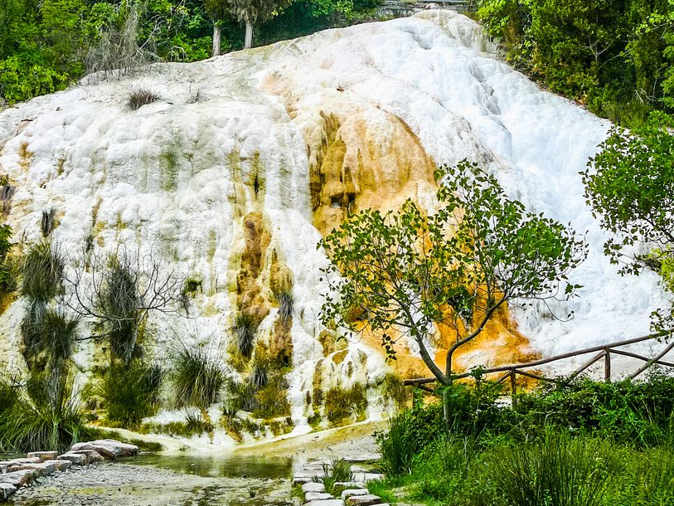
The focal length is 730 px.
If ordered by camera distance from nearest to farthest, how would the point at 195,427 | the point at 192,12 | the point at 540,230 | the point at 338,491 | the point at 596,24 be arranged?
the point at 338,491, the point at 540,230, the point at 195,427, the point at 596,24, the point at 192,12

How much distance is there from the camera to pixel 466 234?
7.65 m

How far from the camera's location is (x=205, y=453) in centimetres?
965

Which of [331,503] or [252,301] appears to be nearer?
[331,503]

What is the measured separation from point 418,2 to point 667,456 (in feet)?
70.9

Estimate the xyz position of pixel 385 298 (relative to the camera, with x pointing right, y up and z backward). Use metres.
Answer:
(0.49, -0.46, -7.61)

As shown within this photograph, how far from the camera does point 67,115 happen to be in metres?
15.7

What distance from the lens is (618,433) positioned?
6.96 m

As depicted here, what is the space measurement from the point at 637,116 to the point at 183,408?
1121cm

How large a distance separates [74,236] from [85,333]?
214cm

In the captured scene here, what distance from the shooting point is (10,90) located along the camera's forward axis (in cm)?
1715

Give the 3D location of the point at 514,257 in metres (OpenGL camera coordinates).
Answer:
(1.74, -0.04, -7.25)

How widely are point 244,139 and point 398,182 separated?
3.25 m

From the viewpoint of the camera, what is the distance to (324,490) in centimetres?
603

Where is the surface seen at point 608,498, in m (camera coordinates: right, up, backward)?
(1.54, -1.39, -4.24)

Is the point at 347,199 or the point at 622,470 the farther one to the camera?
the point at 347,199

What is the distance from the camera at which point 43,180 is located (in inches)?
564

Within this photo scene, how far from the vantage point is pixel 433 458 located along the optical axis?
22.5 ft

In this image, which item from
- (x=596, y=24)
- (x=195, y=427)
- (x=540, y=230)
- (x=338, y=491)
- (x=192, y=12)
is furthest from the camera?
(x=192, y=12)

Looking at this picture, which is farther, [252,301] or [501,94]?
[501,94]

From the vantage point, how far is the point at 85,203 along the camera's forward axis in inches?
542

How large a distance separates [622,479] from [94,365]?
869cm

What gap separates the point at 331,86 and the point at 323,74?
76 centimetres
